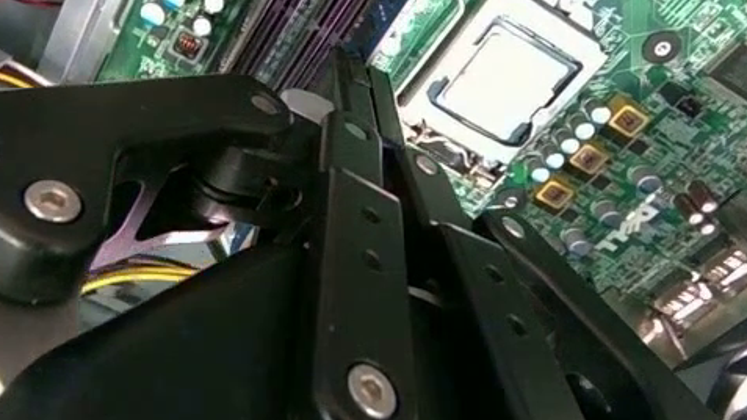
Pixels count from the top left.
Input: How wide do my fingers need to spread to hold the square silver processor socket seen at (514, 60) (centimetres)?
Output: about 5.5 cm
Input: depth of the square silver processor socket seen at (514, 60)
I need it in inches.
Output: about 7.9 in
